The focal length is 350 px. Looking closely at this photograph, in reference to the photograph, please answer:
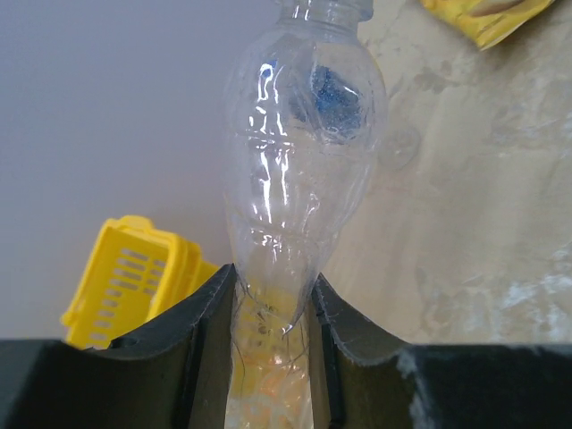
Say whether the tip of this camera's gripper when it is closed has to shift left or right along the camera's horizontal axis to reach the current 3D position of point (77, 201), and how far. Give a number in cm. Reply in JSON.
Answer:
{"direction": "left", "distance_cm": 30.4}

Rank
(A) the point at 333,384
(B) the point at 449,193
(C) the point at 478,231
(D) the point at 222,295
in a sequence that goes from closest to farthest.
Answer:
(A) the point at 333,384, (D) the point at 222,295, (C) the point at 478,231, (B) the point at 449,193

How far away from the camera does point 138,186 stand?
1.809 ft

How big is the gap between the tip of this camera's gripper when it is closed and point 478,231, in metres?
0.270

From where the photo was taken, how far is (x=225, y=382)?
11.9cm

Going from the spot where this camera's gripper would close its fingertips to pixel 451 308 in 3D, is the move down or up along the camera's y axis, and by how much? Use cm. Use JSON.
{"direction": "down", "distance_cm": 6.4}

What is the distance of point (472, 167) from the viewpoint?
0.365m

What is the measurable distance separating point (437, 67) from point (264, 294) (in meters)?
0.436

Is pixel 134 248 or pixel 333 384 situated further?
pixel 134 248

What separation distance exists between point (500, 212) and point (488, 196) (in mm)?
21

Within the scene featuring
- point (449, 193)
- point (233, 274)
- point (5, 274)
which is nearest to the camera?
point (233, 274)

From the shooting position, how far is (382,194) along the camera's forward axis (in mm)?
445

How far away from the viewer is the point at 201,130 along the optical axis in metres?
0.604

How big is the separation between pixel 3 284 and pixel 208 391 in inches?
20.35

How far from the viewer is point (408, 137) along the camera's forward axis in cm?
44.4

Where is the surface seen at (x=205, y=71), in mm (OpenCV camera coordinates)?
(-149, -251, 598)

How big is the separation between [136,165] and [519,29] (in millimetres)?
536

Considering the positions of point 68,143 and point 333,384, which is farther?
point 68,143

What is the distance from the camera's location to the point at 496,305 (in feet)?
1.001

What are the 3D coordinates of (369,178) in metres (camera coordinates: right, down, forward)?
(0.105, -0.053, 0.472)

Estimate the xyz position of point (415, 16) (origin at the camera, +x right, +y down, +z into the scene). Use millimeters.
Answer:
(182, -296, 508)

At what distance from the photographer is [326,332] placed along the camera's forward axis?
85 mm

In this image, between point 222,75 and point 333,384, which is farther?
point 222,75

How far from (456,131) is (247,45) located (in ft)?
1.404

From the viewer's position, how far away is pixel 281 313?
0.123 metres

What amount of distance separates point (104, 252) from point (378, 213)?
1.270 ft

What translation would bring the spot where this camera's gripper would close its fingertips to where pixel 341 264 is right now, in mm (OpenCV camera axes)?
(74, 38, 310)
